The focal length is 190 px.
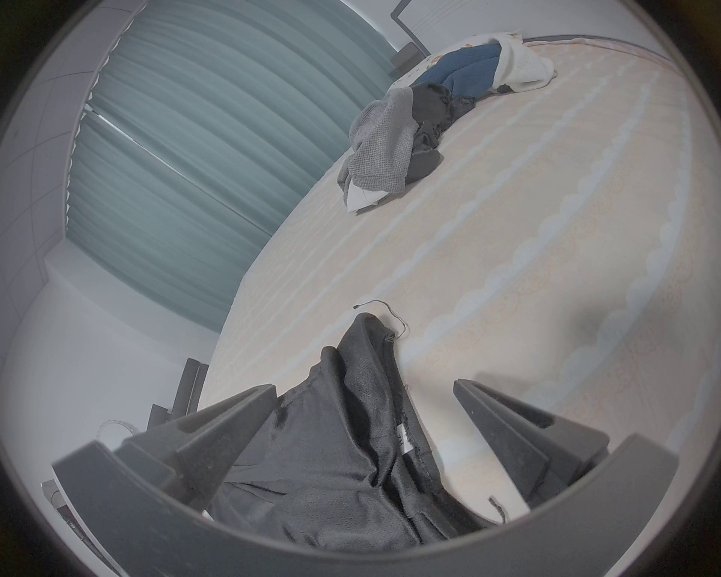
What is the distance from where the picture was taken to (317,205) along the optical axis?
2.161 ft

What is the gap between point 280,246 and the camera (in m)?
0.766

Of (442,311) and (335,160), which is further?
(335,160)

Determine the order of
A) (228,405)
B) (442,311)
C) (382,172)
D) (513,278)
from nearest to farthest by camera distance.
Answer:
(228,405), (513,278), (442,311), (382,172)

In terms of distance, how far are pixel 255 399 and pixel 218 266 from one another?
2.079 m

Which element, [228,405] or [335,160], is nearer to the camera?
[228,405]

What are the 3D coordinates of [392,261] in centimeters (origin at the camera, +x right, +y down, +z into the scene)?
(3.6, -2.9, 21.0)

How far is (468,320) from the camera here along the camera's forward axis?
0.123 metres

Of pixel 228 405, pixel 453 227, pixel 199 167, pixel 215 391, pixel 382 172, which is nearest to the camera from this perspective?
pixel 228 405

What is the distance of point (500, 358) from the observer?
0.317 ft

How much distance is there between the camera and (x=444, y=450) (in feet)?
0.295

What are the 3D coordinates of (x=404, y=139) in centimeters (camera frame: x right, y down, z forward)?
(6.2, -20.8, 22.7)

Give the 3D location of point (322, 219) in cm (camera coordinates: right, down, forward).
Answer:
(-9.9, -18.5, 49.7)

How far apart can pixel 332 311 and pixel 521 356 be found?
0.204 m

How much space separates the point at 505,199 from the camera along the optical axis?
13.9 cm

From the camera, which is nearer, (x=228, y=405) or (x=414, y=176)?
(x=228, y=405)

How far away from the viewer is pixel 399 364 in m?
0.145

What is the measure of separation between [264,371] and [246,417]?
0.296 metres

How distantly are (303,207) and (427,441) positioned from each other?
0.958 m

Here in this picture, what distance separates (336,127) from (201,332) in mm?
2636

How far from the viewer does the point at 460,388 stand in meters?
0.081

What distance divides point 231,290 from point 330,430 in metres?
2.183

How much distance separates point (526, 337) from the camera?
9.1 cm
